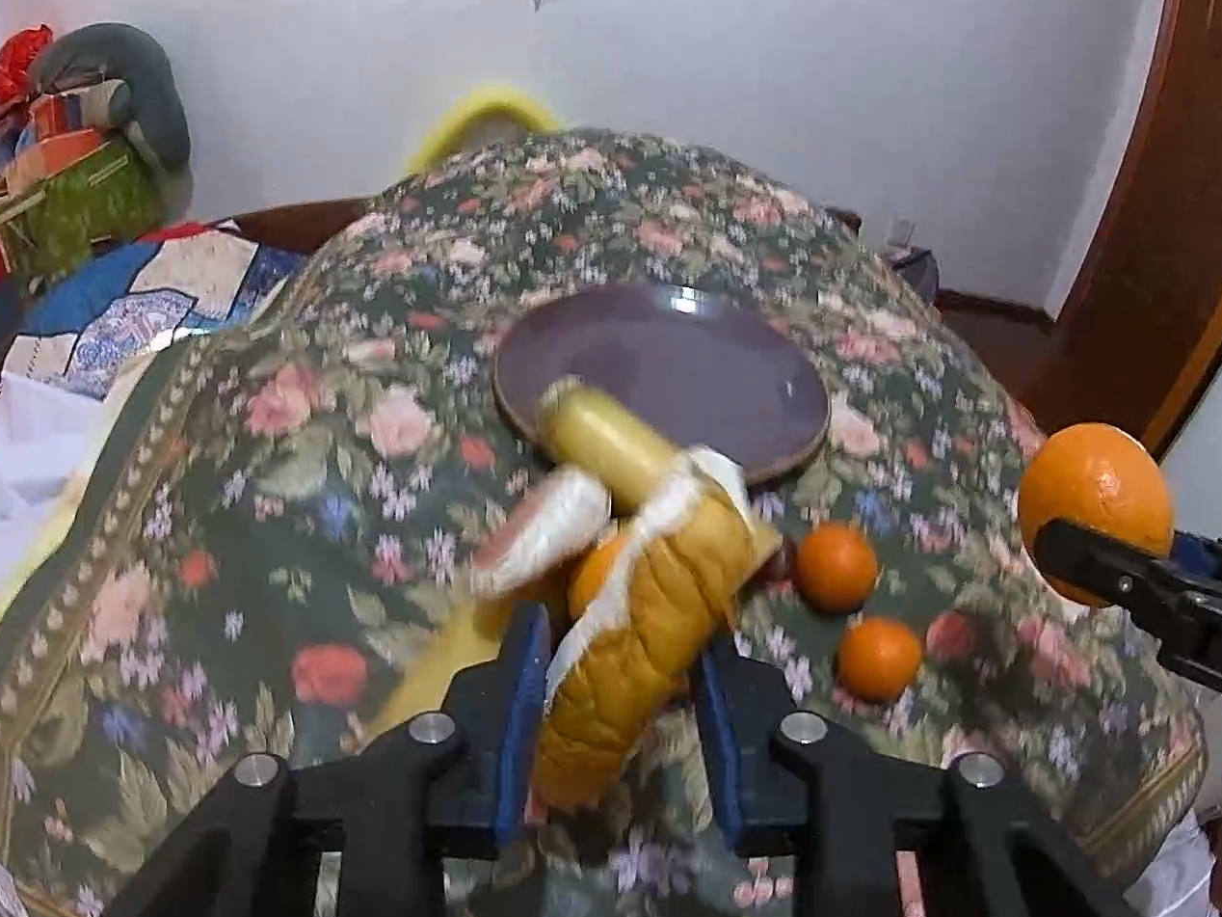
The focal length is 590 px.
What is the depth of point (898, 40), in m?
1.182
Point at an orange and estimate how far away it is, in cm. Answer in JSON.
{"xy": [879, 651], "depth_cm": 19.9}
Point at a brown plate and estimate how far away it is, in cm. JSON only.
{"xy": [686, 359], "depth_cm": 36.7}
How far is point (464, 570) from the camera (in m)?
0.234
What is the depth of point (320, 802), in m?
0.059
